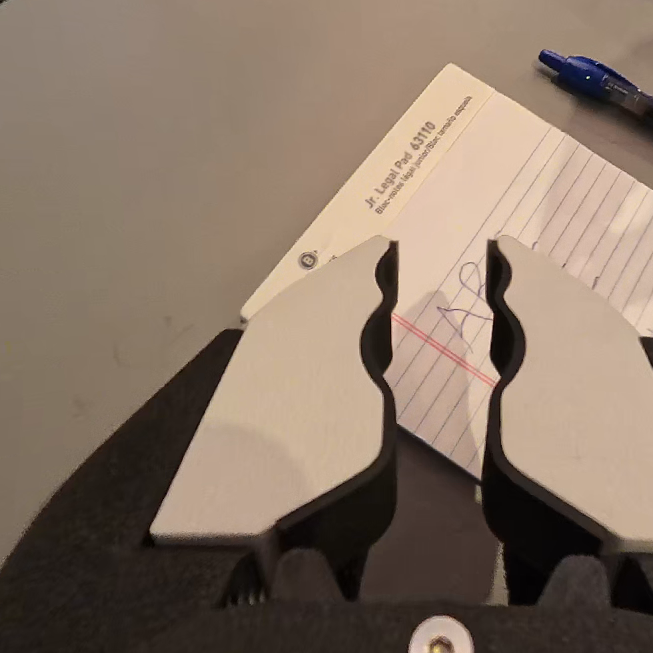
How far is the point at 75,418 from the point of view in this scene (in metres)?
0.178

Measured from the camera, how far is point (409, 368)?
6.82 inches

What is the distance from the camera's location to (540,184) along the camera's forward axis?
0.185 m

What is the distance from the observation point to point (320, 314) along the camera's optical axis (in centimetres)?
10.1

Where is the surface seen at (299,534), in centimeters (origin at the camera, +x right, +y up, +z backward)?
(-0.2, -2.4, -7.0)

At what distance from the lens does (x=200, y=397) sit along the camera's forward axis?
0.289ft

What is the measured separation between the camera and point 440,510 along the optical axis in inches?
6.44

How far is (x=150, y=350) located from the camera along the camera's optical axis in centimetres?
18.1

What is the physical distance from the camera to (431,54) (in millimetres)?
203

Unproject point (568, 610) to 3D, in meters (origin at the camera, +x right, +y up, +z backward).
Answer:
(0.024, -0.027, -0.051)

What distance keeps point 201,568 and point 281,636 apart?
15mm

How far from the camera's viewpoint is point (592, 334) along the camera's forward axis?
0.087 m

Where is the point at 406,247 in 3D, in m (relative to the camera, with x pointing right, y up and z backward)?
(0.030, 0.029, -0.183)
